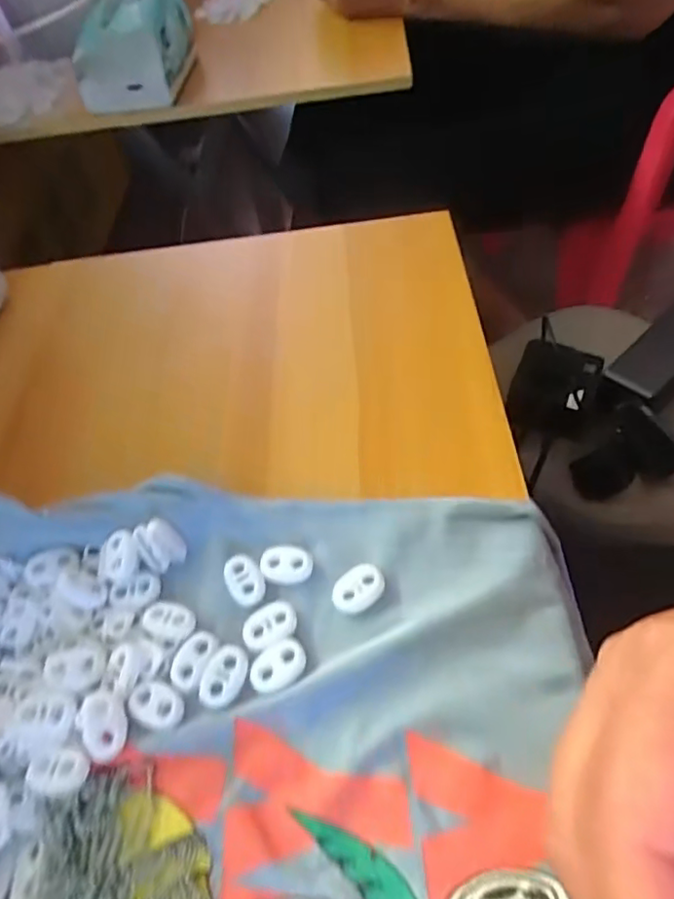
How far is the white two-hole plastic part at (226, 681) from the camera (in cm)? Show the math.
Edge pixels: (235, 645), (212, 709)
Actual span ≈ 2.6 cm
Apparent span = √((235 - 212)² + (709 - 645)²) = 68 px
Focal length ≈ 580 px
Distance = focal length × actual span / apparent span = 580 × 2.6 / 68 = 22.2 cm
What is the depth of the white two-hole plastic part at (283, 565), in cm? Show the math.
Edge pixels: (259, 565), (313, 564)
Actual span ≈ 2.3 cm
Apparent span = √((313 - 259)² + (565 - 564)²) = 54 px
Distance = focal length × actual span / apparent span = 580 × 2.3 / 54 = 24.7 cm
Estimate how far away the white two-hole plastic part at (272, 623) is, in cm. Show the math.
Edge pixels: (242, 638), (295, 611)
Actual span ≈ 2.4 cm
Apparent span = √((295 - 242)² + (638 - 611)²) = 59 px
Distance = focal length × actual span / apparent span = 580 × 2.4 / 59 = 23.6 cm
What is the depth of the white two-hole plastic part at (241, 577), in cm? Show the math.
Edge pixels: (244, 554), (244, 607)
Actual span ≈ 2.3 cm
Apparent span = 607 - 554 = 53 px
Distance = focal length × actual span / apparent span = 580 × 2.3 / 53 = 25.2 cm
